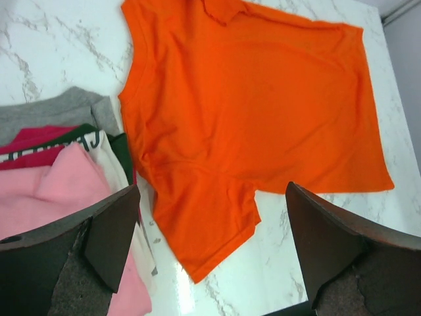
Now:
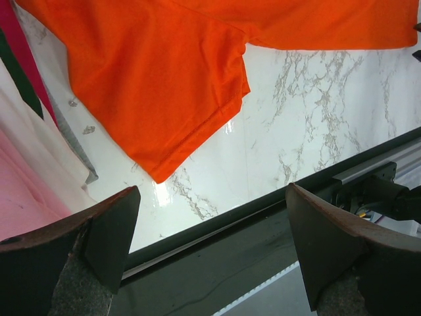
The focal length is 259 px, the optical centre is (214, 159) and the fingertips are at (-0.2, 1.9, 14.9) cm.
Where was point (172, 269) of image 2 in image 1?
out of view
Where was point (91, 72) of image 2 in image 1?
[165, 206]
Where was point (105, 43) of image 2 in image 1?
[175, 191]
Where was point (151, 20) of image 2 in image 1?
[200, 179]
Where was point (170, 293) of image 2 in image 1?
out of view
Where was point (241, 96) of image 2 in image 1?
[254, 224]
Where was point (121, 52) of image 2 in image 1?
[182, 196]
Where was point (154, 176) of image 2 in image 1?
[193, 277]
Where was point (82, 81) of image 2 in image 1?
[159, 211]
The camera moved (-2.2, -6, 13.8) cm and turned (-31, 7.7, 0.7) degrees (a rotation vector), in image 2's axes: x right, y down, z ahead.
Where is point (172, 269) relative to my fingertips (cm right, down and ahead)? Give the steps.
Same point in image 1: out of view, so can't triangulate
Depth ≈ 30.8 cm
Right of the camera ≈ -5.1 cm
Down from the camera ≈ 13.2 cm
Offset = (right, down, depth) − fingertips = (-5.1, 13.2, 30.8) − (-0.2, 1.9, 14.9) = (-4.9, 11.3, 15.9) cm
Is that point where the fingertips would close? no
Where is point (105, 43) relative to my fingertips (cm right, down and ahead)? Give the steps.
Same point in image 1: (175, 191)
Lens distortion: small
With the camera's turn undone = (175, 191) rotated by (31, -7.7, -0.7) degrees = (132, 43)
Parallax in x = 132 − 105 = 27 px
Pixels from centre = 132 − 214 = -82 px
Depth = (focal length × move right − pixels from centre × move ahead) ÷ parallax = (259 × (-2.2) − (-82) × 13.8) ÷ 27 = (-569.8 − (-1131.6)) ÷ 27 = 561.8 ÷ 27 = 20.8 cm
Right of the camera = (x − centre x) × depth ÷ focal length = (105 − 214) × 20.8 ÷ 259 = -8.8 cm
Down from the camera = (y − centre y) × depth ÷ focal length = (43 − 159) × 20.8 ÷ 259 = -9.3 cm
Offset = (right, down, depth) − fingertips = (-8.8, -9.3, 20.8) − (-0.2, 1.9, 14.9) = (-8.6, -11.2, 5.9) cm
Is that point where the fingertips would close? no
